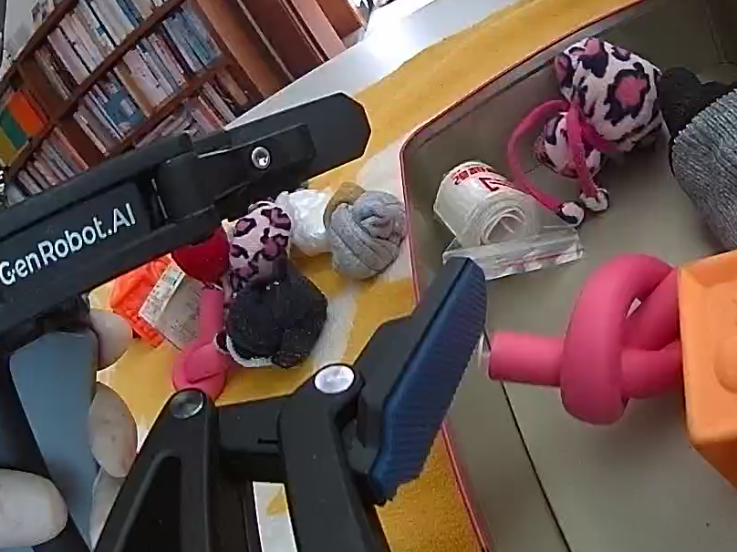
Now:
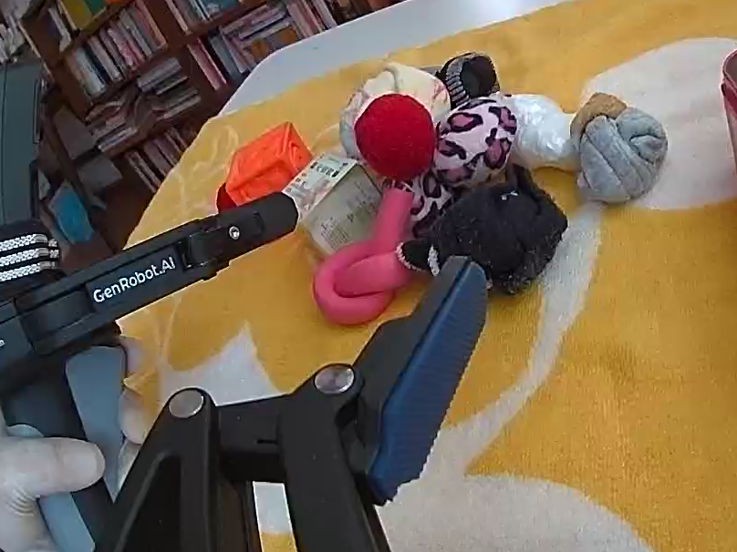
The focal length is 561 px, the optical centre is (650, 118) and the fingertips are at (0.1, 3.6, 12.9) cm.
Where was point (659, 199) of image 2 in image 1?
[398, 270]
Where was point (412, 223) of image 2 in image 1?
[225, 316]
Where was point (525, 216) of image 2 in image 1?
[280, 301]
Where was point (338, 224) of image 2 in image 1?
[184, 323]
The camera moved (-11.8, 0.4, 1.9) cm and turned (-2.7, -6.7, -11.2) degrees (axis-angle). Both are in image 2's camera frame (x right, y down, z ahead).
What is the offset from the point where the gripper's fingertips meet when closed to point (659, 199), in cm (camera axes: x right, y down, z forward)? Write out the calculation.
Match in image 1: (398, 270)
Lens distortion: too large to triangulate
Depth by eye ~ 26.7 cm
Right of the camera = (x - centre x) * depth / focal length = (659 - 650) * 26.7 / 561 = 0.4 cm
Down from the camera = (y - centre y) * depth / focal length = (199 - 118) * 26.7 / 561 = 3.9 cm
From the fingertips = (right, down, depth) - fingertips = (0.4, 3.9, 26.7) - (0.1, 3.6, 12.9) = (0.3, 0.3, 13.8) cm
Is that point where the fingertips would close? no
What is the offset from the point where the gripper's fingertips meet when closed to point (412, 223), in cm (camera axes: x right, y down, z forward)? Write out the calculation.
Match in image 1: (225, 316)
Lens distortion: too large to triangulate
Depth by eye ~ 26.2 cm
Right of the camera ~ -12.0 cm
Down from the camera ~ 5.3 cm
From the fingertips = (right, down, depth) - fingertips = (-12.0, 5.3, 26.2) - (0.1, 3.6, 12.9) = (-12.1, 1.7, 13.3) cm
Is that point where the fingertips would close? no
